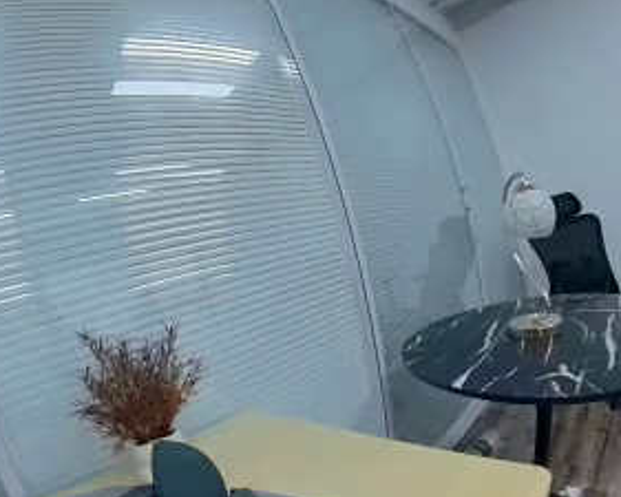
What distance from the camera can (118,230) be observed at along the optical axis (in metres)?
0.626

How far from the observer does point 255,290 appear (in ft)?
2.744

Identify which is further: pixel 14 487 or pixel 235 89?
pixel 235 89

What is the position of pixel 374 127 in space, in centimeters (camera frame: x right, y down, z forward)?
(26.6, -48.3, 140.1)

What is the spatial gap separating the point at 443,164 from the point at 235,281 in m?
1.427

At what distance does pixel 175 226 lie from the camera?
2.372 feet

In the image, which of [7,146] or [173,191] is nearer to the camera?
[7,146]

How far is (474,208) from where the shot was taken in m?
2.011

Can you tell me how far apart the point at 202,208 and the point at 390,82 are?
125.8 cm

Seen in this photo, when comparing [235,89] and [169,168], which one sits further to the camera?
[235,89]

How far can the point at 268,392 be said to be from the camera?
0.800 meters

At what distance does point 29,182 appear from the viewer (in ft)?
1.695

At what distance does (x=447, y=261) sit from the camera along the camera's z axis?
161.3 cm

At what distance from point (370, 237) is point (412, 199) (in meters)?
0.391

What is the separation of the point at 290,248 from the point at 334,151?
1.307 ft

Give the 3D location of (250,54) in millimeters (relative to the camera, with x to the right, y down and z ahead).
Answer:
(-155, -630, 1040)

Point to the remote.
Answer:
(186, 484)

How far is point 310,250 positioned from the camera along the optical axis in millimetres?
1002
